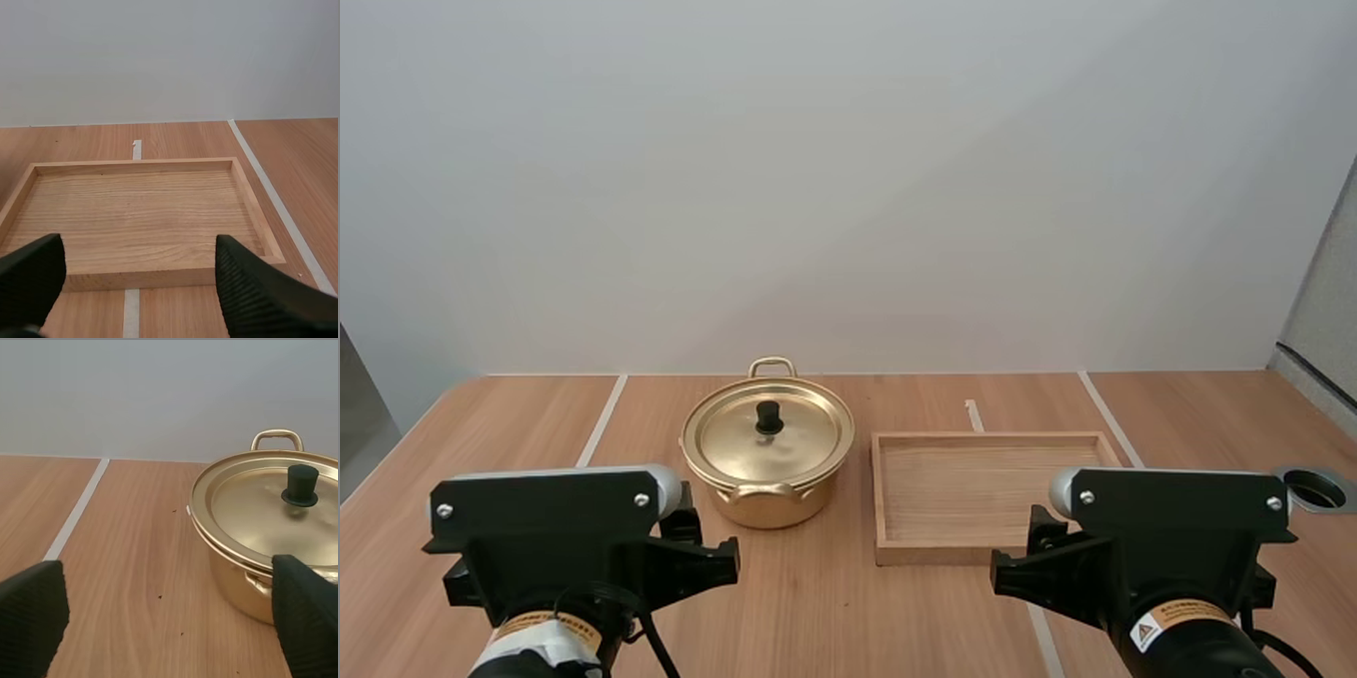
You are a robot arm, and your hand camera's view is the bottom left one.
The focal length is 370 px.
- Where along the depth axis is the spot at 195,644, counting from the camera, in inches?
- The spot at 195,644 sits about 10.2 in away.
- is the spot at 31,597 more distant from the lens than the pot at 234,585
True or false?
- False
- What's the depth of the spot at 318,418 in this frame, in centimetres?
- 43.5 cm, roughly.
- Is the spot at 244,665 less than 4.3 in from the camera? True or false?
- False
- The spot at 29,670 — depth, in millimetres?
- That's 103 mm.
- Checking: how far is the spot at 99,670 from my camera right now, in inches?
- I'd say 9.7 in.
